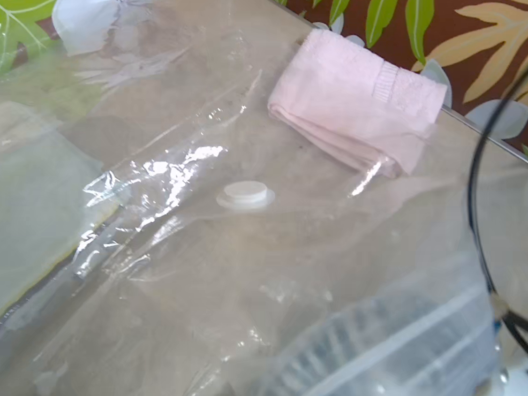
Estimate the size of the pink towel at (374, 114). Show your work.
True size: about 19.0 cm
Opposite edges: (284, 71), (425, 139)
Size in pixels = sqrt((425 - 284)^2 + (139 - 71)^2) = 157 px
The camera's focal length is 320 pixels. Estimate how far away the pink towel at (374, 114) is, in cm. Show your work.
Depth = focal length * true size / size in pixels = 320 * 19.0 / 157 = 38.7 cm
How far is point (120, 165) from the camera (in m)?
0.37
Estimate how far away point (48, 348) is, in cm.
28.1
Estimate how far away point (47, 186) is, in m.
0.31
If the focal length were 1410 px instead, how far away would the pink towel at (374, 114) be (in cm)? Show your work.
Depth = focal length * true size / size in pixels = 1410 * 19.0 / 157 = 170.6 cm
